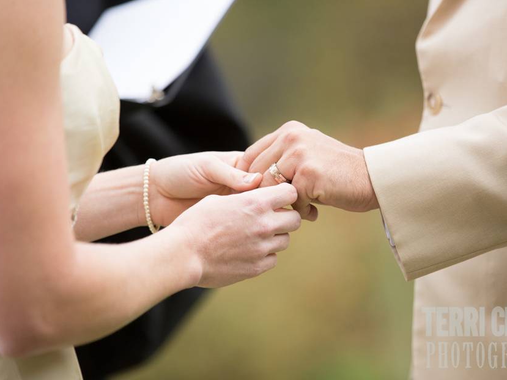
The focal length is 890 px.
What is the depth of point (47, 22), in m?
0.509
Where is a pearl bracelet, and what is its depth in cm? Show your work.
Pixel: (146, 197)
Opposite edges: (147, 160), (151, 233)
Size in the image = sqrt((151 - 147)^2 + (233 - 160)^2) = 73 px
True size: about 6.2 cm
Depth = focal length * true size / size in the image = 890 * 6.2 / 73 = 75.6 cm
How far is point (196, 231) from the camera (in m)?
0.629
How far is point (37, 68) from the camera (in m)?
0.504
